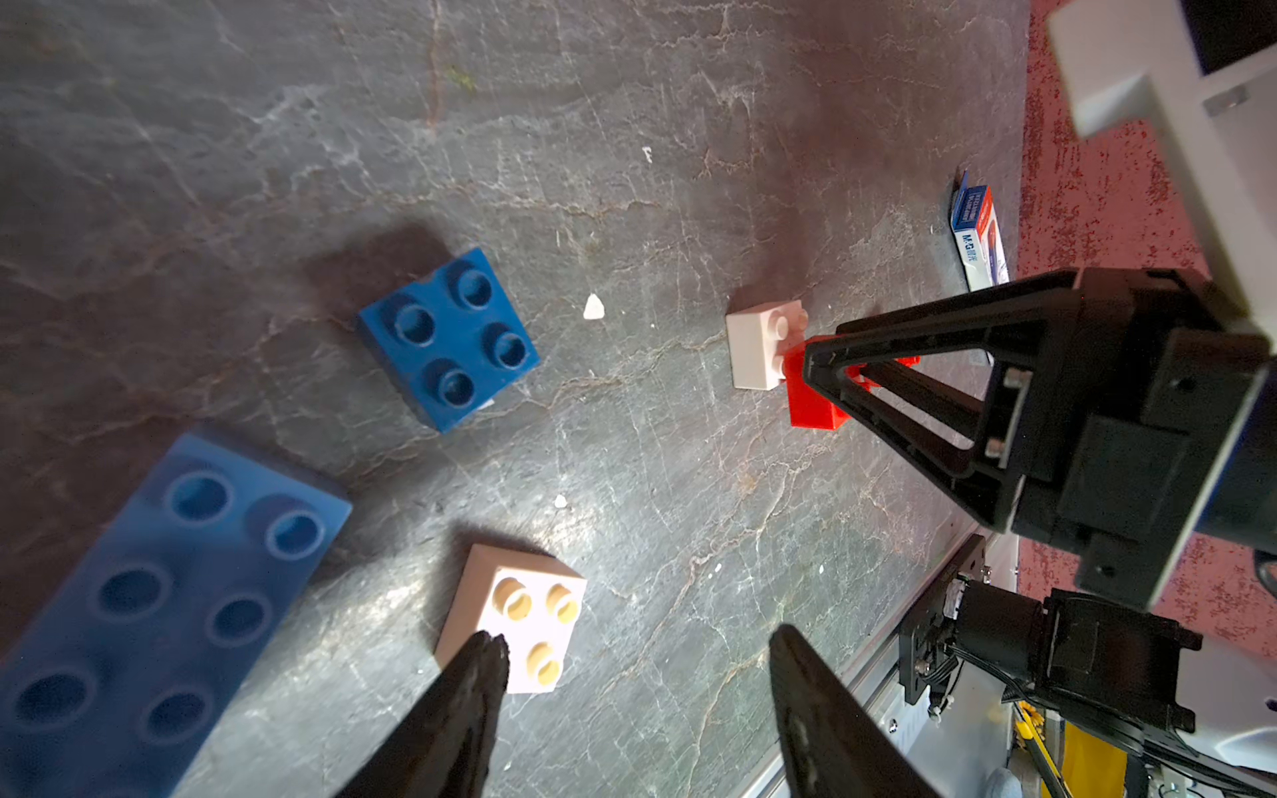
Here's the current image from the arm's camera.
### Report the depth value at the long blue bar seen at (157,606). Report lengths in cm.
7.6 centimetres

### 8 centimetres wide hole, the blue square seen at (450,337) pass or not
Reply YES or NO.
YES

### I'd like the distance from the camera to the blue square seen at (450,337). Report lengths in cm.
10.8 centimetres

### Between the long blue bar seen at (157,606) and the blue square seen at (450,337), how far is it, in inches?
2.7 inches

